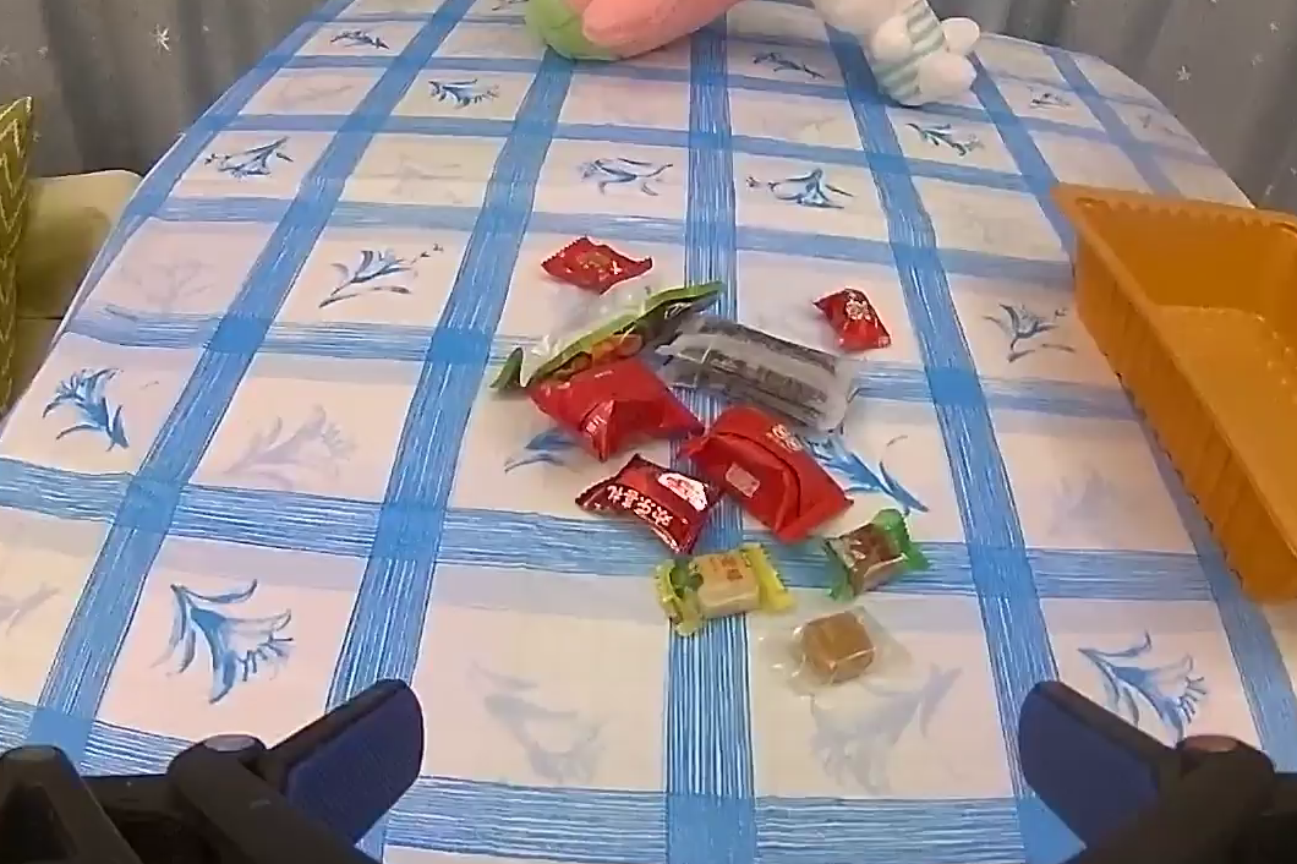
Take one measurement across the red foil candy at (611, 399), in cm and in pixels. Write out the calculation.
Physical size ≈ 3.4 cm
Endpoints: (601, 365), (626, 447)
Apparent size = √((626 - 601)² + (447 - 365)²) = 86 px
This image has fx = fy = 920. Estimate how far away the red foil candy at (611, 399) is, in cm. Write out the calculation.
Distance from the camera = focal length × physical size / apparent size = 920 × 3.4 / 86 = 36.4 cm
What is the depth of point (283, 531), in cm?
32.9
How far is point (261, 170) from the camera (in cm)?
49.9
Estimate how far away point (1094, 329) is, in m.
0.47
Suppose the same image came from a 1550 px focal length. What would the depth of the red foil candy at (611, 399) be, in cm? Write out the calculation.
Distance from the camera = focal length × physical size / apparent size = 1550 × 3.4 / 86 = 61.3 cm
